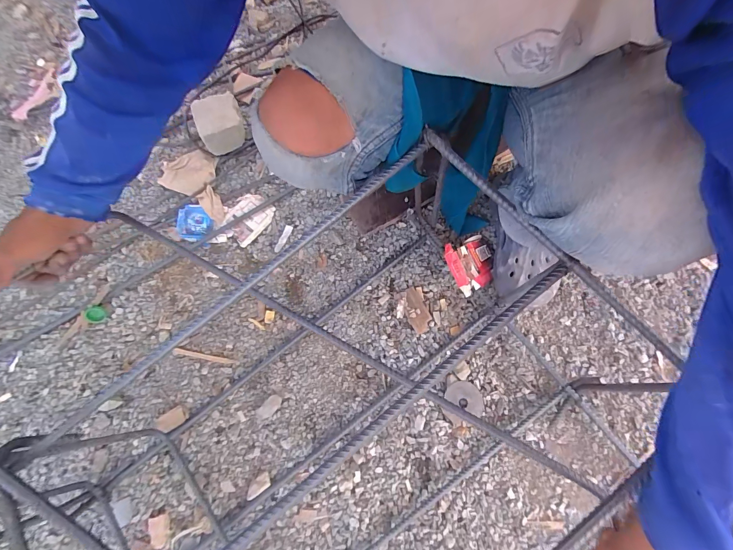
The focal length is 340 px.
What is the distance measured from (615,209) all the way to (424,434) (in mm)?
440

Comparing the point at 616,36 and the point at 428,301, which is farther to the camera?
the point at 428,301

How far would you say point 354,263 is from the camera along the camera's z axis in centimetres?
62.8

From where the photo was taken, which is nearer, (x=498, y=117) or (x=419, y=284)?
(x=498, y=117)

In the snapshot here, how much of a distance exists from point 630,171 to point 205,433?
639 mm

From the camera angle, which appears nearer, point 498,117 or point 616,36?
point 616,36

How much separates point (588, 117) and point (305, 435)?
0.539 metres

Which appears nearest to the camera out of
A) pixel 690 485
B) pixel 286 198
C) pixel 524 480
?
pixel 690 485

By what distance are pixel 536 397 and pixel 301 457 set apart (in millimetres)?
386

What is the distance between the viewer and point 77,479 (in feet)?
1.753

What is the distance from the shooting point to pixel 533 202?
0.274m

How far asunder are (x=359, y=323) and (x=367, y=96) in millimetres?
375

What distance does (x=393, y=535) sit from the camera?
49.7 cm

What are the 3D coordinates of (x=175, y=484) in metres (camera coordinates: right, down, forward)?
(-0.301, 0.330, 0.529)

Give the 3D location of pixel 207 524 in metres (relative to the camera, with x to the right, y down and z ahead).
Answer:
(-0.238, 0.372, 0.502)

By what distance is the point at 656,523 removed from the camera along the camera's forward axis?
0.255m

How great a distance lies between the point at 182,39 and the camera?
0.344m

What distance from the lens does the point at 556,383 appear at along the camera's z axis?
54.2 cm

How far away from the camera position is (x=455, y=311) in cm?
58.7

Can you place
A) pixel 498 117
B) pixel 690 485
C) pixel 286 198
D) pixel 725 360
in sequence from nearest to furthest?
1. pixel 725 360
2. pixel 690 485
3. pixel 498 117
4. pixel 286 198

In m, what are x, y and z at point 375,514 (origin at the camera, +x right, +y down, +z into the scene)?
(0.014, 0.358, 0.503)

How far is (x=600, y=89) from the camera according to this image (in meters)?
0.243

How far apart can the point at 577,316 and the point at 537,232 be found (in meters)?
0.337
